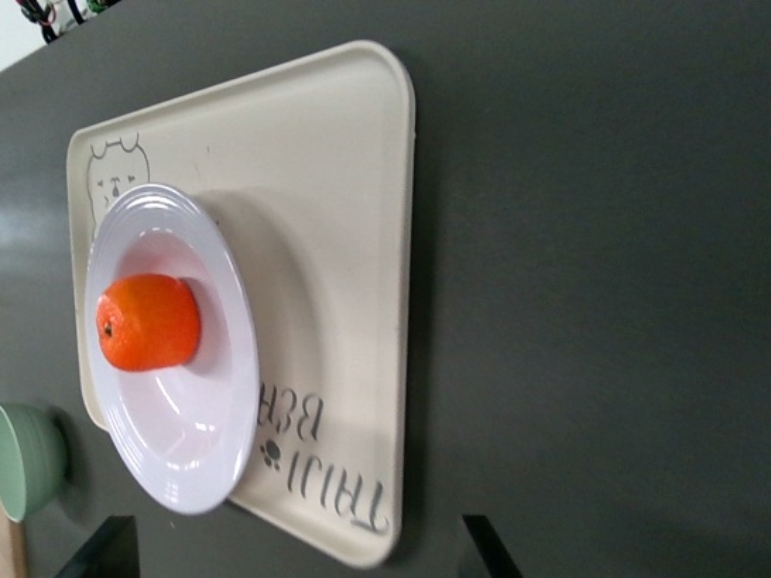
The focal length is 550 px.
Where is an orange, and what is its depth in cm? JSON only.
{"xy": [147, 314], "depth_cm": 34.8}
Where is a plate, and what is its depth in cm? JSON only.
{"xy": [182, 423], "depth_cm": 41.7}
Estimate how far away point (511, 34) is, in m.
0.214
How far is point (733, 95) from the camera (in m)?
0.169
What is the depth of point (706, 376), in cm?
18.2
